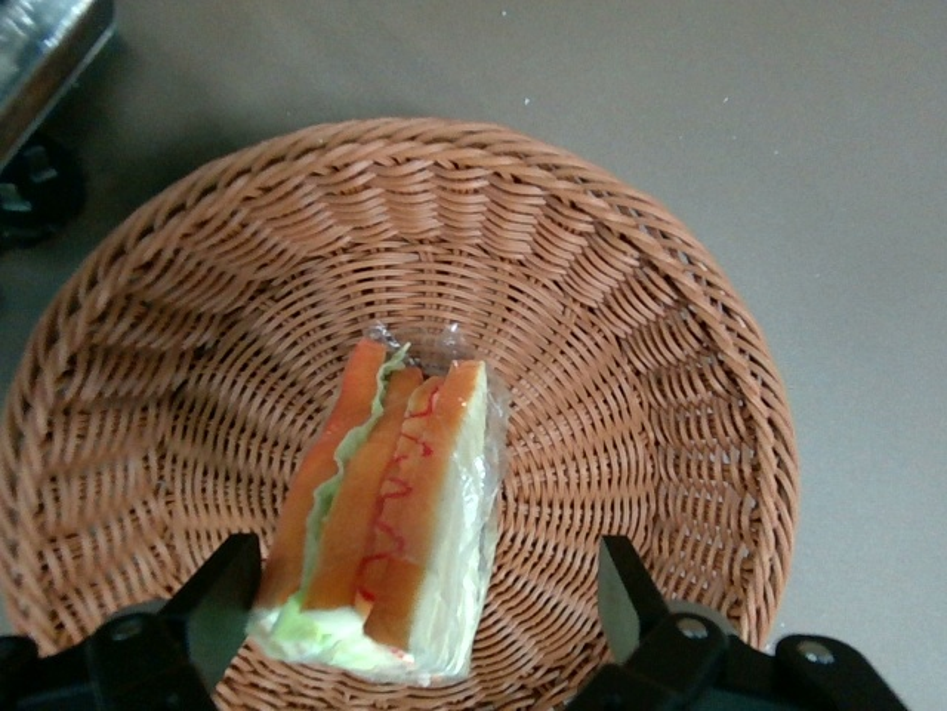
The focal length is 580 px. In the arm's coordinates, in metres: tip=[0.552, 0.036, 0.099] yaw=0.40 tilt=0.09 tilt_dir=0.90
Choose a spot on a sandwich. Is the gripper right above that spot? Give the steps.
Sandwich: at (388, 511)
Going straight down, the gripper lands at: (434, 547)
Gap right in the picture ≈ -0.012 m
Gap up in the picture ≈ 0.014 m
Picture right, in the arm's axes = (cos(yaw), sin(yaw)) = (cos(0.40), sin(0.40)) = (0.921, 0.389)
Picture up, in the arm's axes = (-sin(yaw), cos(yaw)) = (-0.389, 0.921)
Move = gap right * picture right + gap up * picture up = -0.012 * (0.921, 0.389) + 0.014 * (-0.389, 0.921) = (-0.016, 0.008) m
Target = tip + move = (0.552, 0.036) + (-0.016, 0.008) = (0.536, 0.044) m
Distance to move = sqrt((-0.016)^2 + 0.008^2) = 0.018 m
Lined up (within 0.02 m)? 0.018 < 0.02, so yes
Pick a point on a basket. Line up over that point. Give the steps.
Basket: at (622, 296)
Going straight down, the gripper lands at: (434, 547)
Gap right in the picture ≈ 0.076 m
Gap up in the picture ≈ 0.069 m
Picture right, in the arm's axes = (cos(yaw), sin(yaw)) = (cos(0.40), sin(0.40)) = (0.921, 0.389)
Picture up, in the arm's axes = (-sin(yaw), cos(yaw)) = (-0.389, 0.921)
Move = gap right * picture right + gap up * picture up = 0.076 * (0.921, 0.389) + 0.069 * (-0.389, 0.921) = (0.043, 0.093) m
Target = tip + move = (0.552, 0.036) + (0.043, 0.093) = (0.595, 0.129) m
Distance to move = sqrt(0.043^2 + 0.093^2) = 0.102 m
Already lined up (within 0.02 m)? 0.102 >= 0.02, so no
